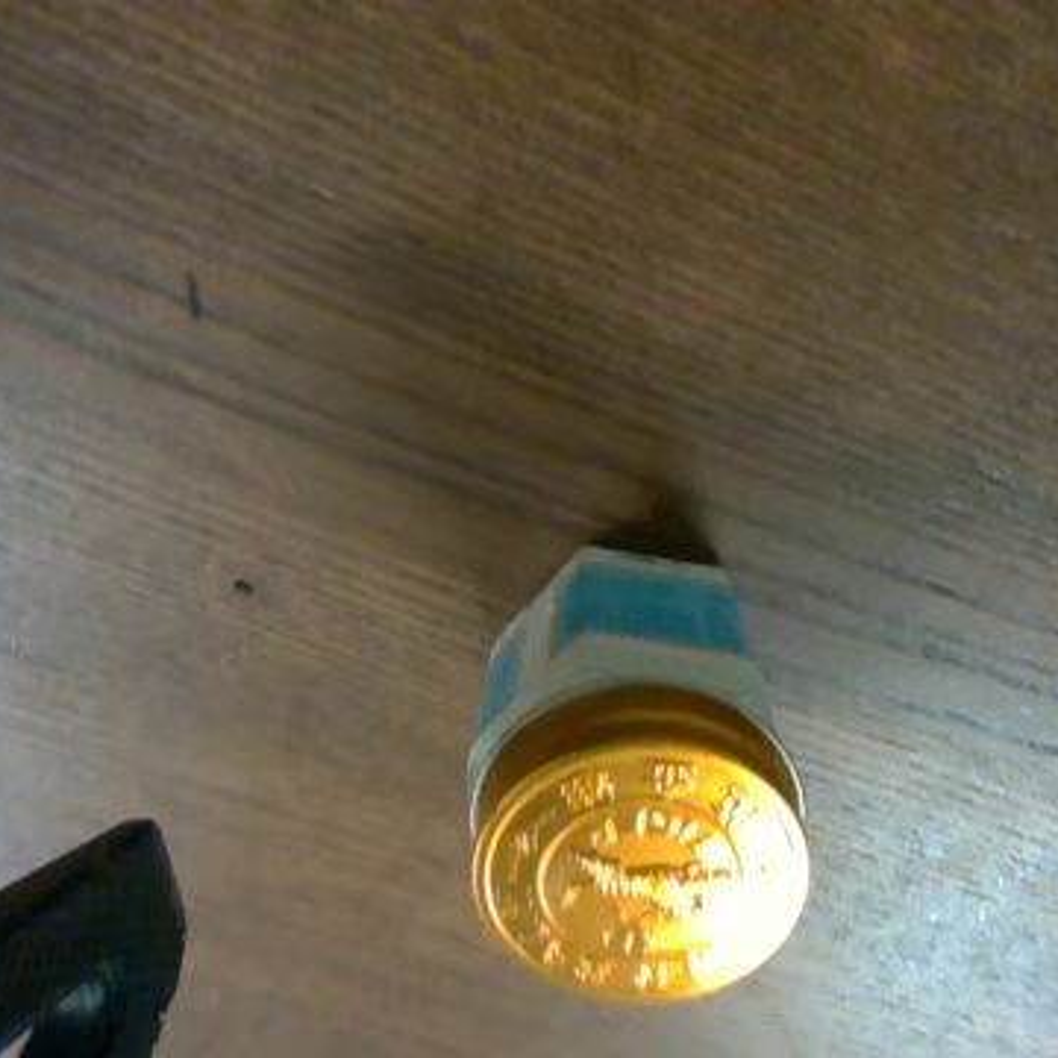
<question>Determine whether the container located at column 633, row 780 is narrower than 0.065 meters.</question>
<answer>yes</answer>
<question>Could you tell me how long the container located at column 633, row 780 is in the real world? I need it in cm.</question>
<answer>5.7</answer>
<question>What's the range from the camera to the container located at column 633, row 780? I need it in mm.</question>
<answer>101</answer>
